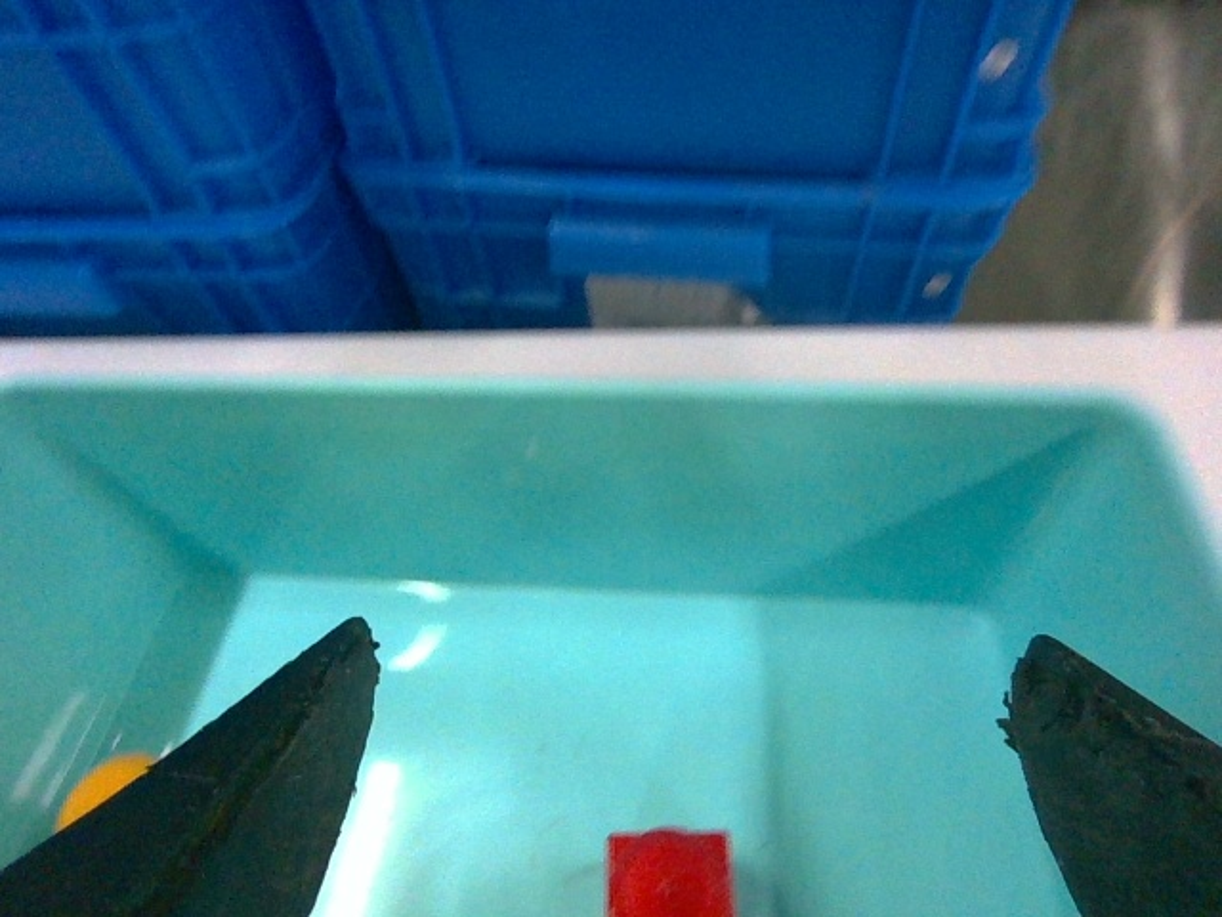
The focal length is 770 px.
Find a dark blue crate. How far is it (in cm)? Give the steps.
Pixel: (499, 249)
Edges: (391, 246), (983, 253)
Size in the image = √((983 − 391)² + (253 − 246)²) = 592 px
Physical size ≈ 29.0 cm
Distance = focal length × physical size ÷ size in the image = 770 × 29.0 ÷ 592 = 37.7 cm
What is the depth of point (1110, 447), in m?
0.196
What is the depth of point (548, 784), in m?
0.248
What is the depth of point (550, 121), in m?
0.333
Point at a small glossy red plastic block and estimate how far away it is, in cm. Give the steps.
Pixel: (669, 870)
Edges: (608, 873), (730, 873)
Size in the image = 730 − 608 = 122 px
Physical size ≈ 3.1 cm
Distance = focal length × physical size ÷ size in the image = 770 × 3.1 ÷ 122 = 19.6 cm
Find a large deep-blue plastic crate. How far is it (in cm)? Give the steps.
Pixel: (783, 75)
Edges: (338, 89), (1039, 89)
Size in the image = 1039 − 338 = 701 px
Physical size ≈ 29.4 cm
Distance = focal length × physical size ÷ size in the image = 770 × 29.4 ÷ 701 = 32.3 cm
